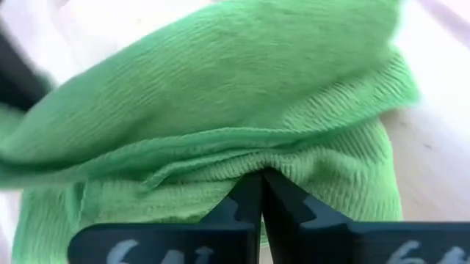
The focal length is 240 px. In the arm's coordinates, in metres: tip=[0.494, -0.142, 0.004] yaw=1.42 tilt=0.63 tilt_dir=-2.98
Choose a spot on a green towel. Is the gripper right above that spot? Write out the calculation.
Green towel: at (246, 163)
Spot straight below the gripper: (259, 176)
Offset right in the image ≈ -0.003 m
Offset up in the image ≈ 0.005 m
Image right, in the arm's axes = (cos(yaw), sin(yaw)) = (cos(1.42), sin(1.42)) = (0.150, 0.989)
Image up, in the arm's axes = (-sin(yaw), cos(yaw)) = (-0.989, 0.150)
Move = offset right * image right + offset up * image up = -0.003 * (0.150, 0.989) + 0.005 * (-0.989, 0.150) = (-0.005, -0.002) m
New position = tip + move = (0.494, -0.142) + (-0.005, -0.002) = (0.489, -0.144) m
Distance to move = sqrt((-0.005)^2 + (-0.002)^2) = 0.005 m
Lined up (within 0.02 m)? 0.005 < 0.02, so yes
